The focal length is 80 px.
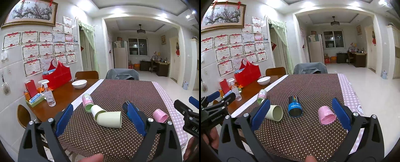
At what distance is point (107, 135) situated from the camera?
0.273 metres

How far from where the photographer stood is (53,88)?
32.35 inches

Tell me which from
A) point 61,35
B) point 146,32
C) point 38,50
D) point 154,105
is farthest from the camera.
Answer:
point 146,32

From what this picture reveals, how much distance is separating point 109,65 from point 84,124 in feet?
8.267

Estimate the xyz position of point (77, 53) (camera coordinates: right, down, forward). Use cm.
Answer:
(-49.7, -66.0, 155.4)

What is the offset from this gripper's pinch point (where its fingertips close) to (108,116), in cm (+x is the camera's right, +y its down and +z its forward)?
(3.6, 10.2, 17.1)

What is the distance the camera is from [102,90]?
69.1 centimetres

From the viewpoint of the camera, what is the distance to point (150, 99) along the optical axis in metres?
0.468

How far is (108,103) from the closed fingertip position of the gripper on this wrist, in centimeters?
39.5

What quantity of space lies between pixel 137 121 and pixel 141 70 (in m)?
4.960

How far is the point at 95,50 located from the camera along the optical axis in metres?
2.408

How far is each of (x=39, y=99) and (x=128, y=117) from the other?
0.770 metres

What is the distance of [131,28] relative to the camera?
128.91 inches

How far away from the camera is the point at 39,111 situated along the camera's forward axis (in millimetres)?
435

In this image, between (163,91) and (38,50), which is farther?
(38,50)

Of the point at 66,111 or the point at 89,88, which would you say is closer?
the point at 66,111

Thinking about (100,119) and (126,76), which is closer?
(100,119)

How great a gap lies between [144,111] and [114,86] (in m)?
0.420

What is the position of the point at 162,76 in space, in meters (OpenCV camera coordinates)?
(3.233, -0.344, 2.937)

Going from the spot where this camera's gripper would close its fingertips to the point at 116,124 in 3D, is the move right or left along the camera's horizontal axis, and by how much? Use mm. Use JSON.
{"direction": "right", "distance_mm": 65}

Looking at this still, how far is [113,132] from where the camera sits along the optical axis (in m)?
0.286

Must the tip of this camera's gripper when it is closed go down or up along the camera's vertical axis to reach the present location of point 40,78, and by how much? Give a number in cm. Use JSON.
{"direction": "up", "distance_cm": 10.2}

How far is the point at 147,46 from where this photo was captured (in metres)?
3.891

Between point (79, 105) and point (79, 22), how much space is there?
75.70 inches

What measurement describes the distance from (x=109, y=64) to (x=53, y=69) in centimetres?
203.4

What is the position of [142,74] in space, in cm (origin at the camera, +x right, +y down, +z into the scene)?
(220.7, -47.4, 355.7)

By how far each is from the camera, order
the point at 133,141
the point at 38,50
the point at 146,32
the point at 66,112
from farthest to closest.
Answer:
the point at 146,32 → the point at 38,50 → the point at 133,141 → the point at 66,112
